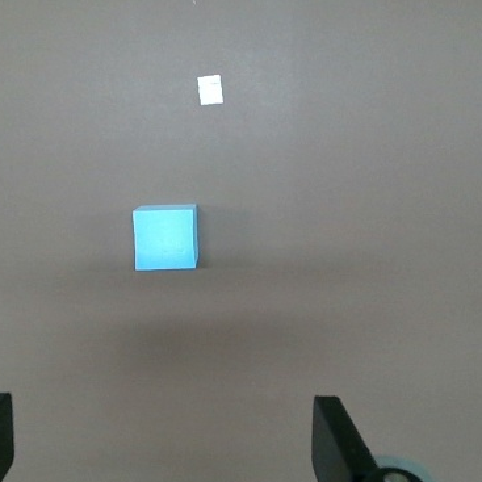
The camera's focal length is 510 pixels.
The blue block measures 0.062 m across.
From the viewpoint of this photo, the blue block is 0.503 m away.
